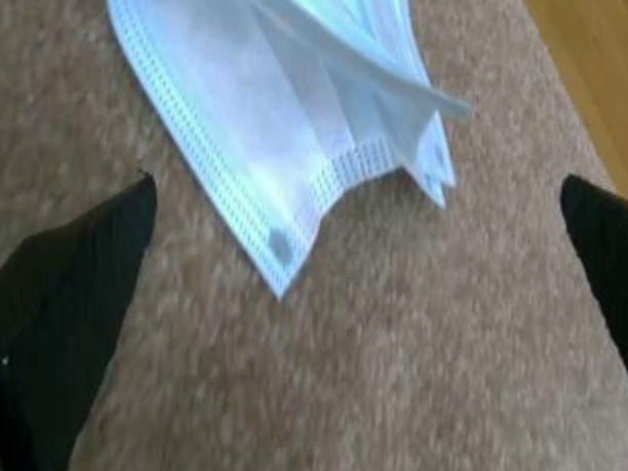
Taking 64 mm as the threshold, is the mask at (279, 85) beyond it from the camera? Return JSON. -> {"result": true}
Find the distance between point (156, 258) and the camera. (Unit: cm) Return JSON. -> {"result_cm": 12.9}
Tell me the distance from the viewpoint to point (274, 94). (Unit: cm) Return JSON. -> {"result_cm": 15.2}
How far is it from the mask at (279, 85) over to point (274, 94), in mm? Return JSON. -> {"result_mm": 3}
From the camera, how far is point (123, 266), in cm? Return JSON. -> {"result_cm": 10.5}
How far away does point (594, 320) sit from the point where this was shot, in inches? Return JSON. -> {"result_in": 10.4}
